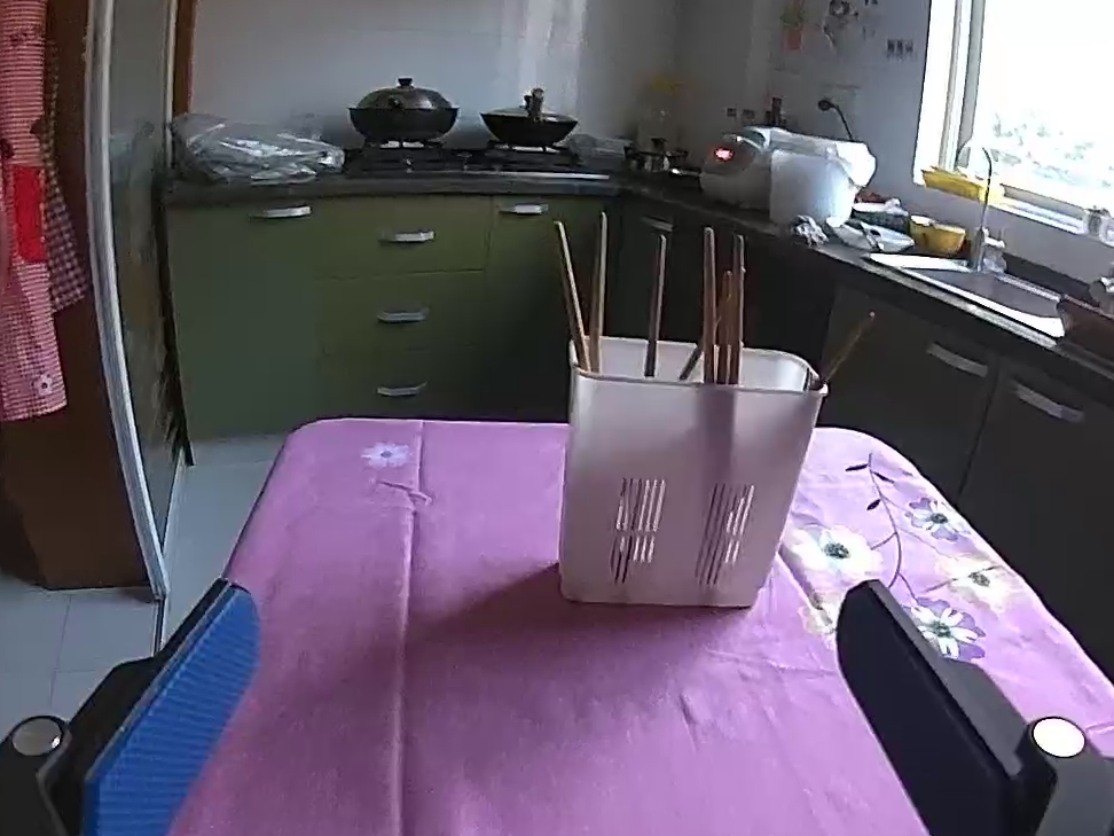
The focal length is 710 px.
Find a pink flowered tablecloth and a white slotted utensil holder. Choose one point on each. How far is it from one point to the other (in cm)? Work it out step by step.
Pink flowered tablecloth: at (508, 765), depth ≈ 31.8 cm
White slotted utensil holder: at (684, 478), depth ≈ 39.8 cm
Offset across the image ≈ 16.8 cm
Depth offset = 39.8 - 31.8 = 8.0 cm
Distance = sqrt(offset across the image^2 + depth offset^2) = sqrt(16.8^2 + 8.0^2) = 18.6 cm
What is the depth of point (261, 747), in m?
0.306
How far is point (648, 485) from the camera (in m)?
0.400
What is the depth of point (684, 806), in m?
0.297
